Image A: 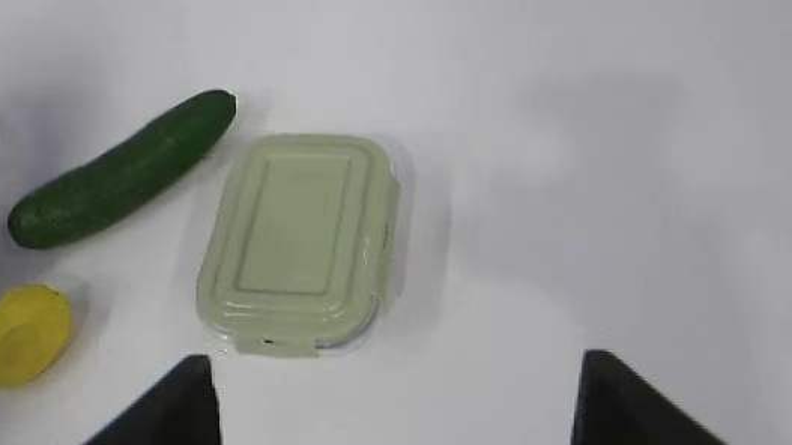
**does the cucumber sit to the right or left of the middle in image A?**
left

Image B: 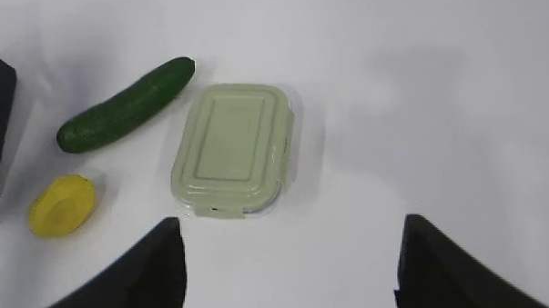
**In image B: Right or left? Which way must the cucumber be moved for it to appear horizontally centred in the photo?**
right

